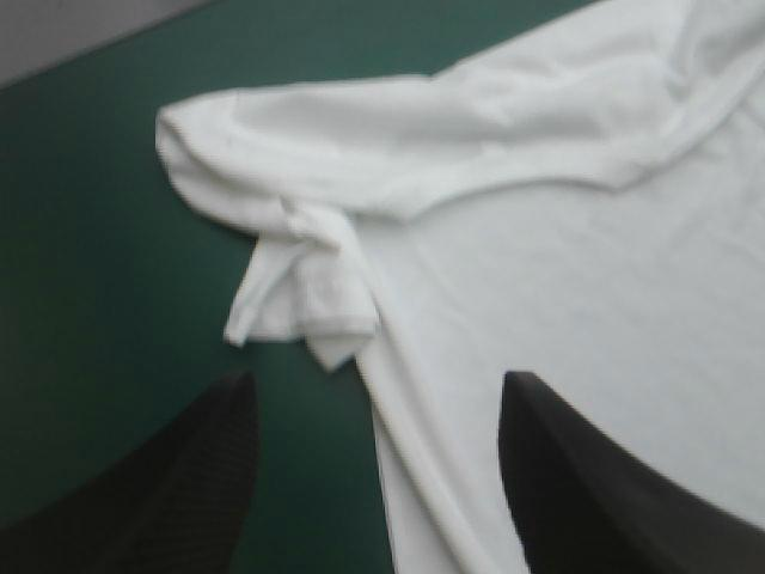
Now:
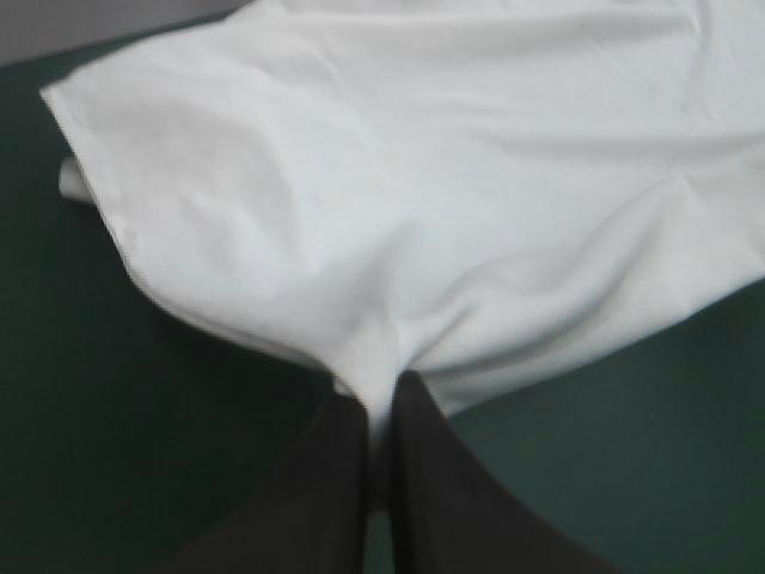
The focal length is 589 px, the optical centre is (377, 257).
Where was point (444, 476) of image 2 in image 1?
on the gripper
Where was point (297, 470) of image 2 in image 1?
on the gripper
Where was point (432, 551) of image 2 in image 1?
on the gripper
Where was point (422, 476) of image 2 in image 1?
on the gripper
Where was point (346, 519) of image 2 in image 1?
on the gripper
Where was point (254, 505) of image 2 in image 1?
on the gripper
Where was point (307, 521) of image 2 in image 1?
on the gripper
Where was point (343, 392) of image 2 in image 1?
on the gripper
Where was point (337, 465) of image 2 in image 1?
on the gripper
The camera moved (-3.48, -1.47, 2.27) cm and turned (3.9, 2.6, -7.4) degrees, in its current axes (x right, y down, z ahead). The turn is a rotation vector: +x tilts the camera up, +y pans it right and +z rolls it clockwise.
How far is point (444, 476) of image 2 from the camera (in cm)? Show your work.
Match in image 1: it moves with the camera, so can't triangulate
Estimated depth ≈ 7.9 cm
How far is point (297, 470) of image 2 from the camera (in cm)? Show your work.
Match in image 1: it moves with the camera, so can't triangulate
Estimated depth ≈ 8.0 cm
